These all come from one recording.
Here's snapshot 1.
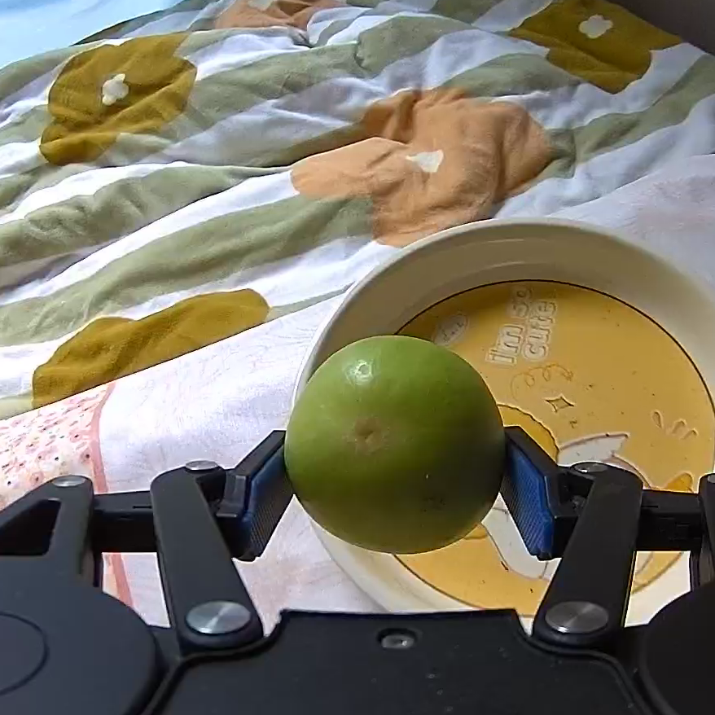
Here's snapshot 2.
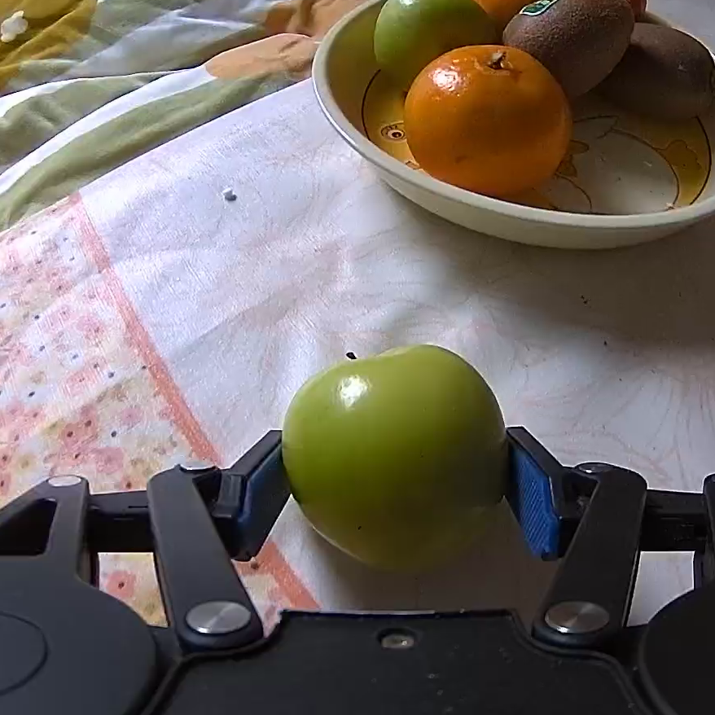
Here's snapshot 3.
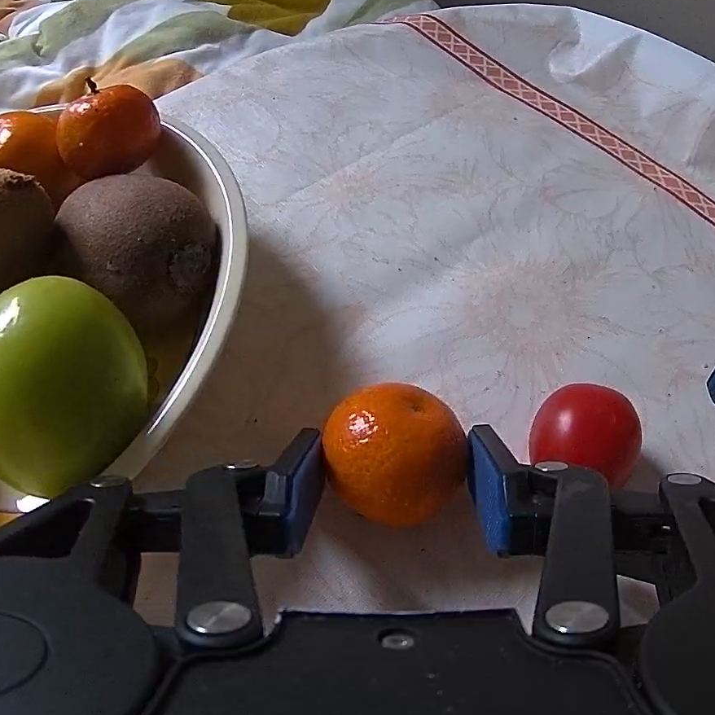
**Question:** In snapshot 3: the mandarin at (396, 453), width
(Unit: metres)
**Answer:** 0.035 m

